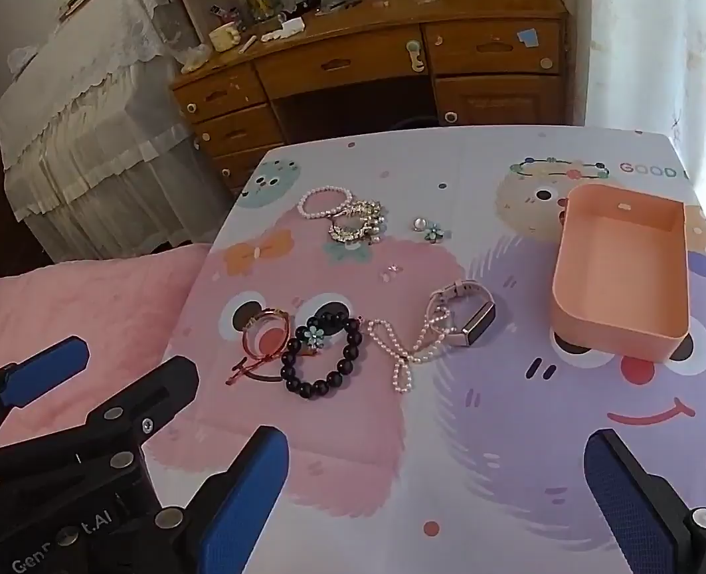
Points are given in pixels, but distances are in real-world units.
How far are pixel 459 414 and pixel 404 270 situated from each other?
17.6cm

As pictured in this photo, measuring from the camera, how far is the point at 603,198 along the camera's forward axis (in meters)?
0.40

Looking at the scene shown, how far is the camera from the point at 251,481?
0.308 ft

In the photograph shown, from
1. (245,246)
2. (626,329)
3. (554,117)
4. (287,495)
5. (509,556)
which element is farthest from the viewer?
(554,117)

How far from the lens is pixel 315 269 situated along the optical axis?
19.55 inches

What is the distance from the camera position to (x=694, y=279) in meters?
0.33

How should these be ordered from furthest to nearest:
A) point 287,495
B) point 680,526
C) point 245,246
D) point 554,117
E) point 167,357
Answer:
point 554,117 > point 245,246 > point 167,357 > point 287,495 > point 680,526

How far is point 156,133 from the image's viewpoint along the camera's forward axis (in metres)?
1.30

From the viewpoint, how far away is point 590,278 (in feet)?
1.22

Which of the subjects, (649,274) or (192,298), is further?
(192,298)

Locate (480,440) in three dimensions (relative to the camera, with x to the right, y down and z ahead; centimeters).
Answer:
(10.5, 13.0, 31.8)

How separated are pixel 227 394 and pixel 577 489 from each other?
36.1 centimetres

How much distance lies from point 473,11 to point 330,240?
0.77 metres

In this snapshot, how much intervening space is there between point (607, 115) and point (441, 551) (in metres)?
0.74

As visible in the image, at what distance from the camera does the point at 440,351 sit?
38.0 centimetres

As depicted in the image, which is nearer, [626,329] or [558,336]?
[626,329]

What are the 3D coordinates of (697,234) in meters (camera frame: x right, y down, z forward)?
(0.403, -0.076, 0.360)

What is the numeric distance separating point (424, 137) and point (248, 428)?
0.48 meters

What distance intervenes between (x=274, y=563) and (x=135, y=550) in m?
0.31

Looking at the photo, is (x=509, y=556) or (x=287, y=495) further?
(x=287, y=495)

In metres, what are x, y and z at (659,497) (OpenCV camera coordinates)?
(0.067, 0.047, 0.063)

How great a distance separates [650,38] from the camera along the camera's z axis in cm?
44.0

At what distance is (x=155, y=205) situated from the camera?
152.2 centimetres
